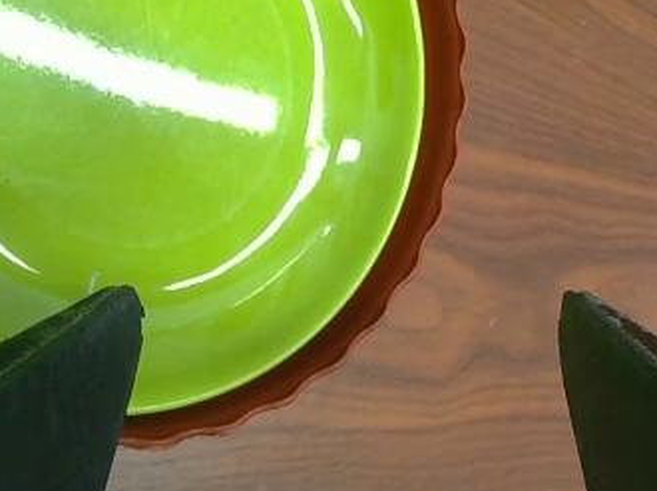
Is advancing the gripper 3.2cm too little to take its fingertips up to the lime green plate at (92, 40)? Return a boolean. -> True
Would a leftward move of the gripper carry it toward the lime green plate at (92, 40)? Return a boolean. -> True
